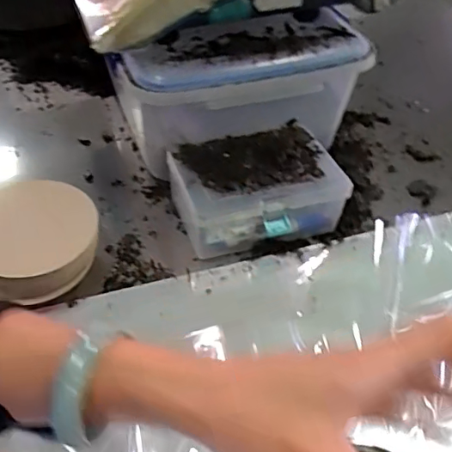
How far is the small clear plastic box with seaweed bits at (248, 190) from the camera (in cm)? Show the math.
Opposite edges: (176, 208), (345, 172)
True size ≈ 20.2 cm
Size in the image = √((345 - 176)² + (208 - 172)²) = 173 px
Focal length ≈ 520 px
Depth = focal length × true size / size in the image = 520 × 20.2 / 173 = 60.7 cm
